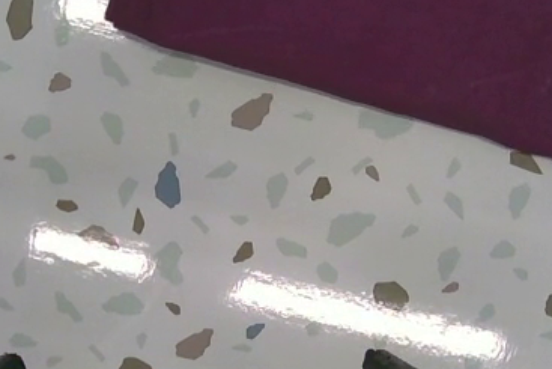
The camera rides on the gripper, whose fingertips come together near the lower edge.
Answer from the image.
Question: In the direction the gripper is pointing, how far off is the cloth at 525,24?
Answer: 17.4 cm.

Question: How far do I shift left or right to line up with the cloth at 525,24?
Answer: 14.5 cm to the right.

